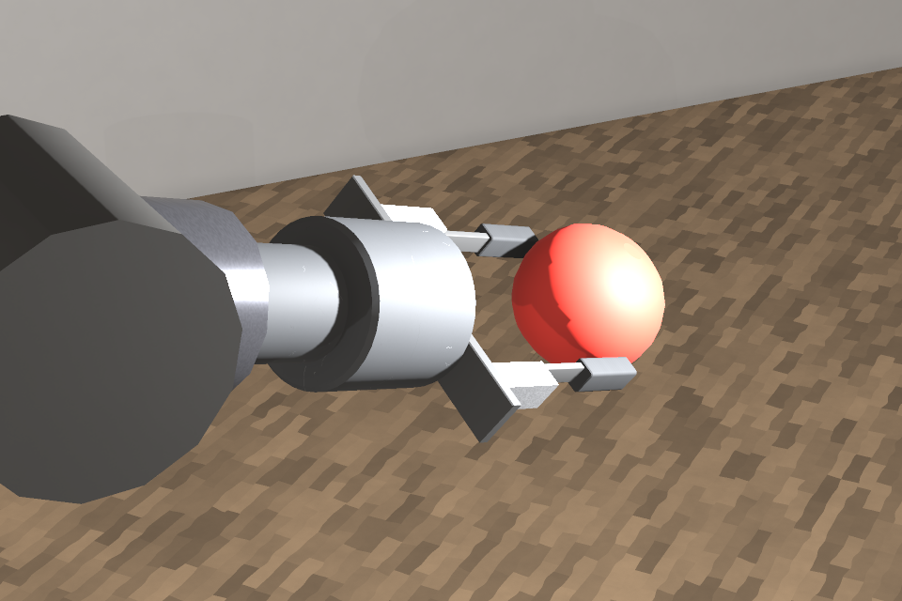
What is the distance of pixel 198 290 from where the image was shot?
22.04 inches

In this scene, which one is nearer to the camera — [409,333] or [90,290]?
[90,290]

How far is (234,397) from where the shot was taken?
2.637 metres

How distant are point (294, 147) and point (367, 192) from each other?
264.1cm

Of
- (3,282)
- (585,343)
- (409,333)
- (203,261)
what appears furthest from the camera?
(585,343)

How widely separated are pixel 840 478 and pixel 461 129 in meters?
1.350

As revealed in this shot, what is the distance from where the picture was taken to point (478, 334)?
2.827 metres

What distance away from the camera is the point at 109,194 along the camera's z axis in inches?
22.07

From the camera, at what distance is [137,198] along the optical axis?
1.873ft

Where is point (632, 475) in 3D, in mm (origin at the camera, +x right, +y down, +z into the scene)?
(253, 244, 2450)

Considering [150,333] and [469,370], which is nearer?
[150,333]

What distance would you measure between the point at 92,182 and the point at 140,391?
6.9 centimetres

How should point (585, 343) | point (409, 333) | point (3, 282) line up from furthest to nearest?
1. point (585, 343)
2. point (409, 333)
3. point (3, 282)

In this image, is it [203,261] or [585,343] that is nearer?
[203,261]

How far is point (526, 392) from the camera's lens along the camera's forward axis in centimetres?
74.3

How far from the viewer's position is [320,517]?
7.705 ft

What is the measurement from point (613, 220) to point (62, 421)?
2729 mm

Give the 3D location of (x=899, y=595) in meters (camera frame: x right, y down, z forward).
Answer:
(0.562, 0.370, 2.202)

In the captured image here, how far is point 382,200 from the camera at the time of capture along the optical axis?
331.6 centimetres

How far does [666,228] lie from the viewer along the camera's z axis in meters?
3.210

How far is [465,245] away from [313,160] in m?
2.622

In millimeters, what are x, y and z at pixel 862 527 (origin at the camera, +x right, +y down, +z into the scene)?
(547, 302, 2339)

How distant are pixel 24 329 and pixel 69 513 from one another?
6.170 feet
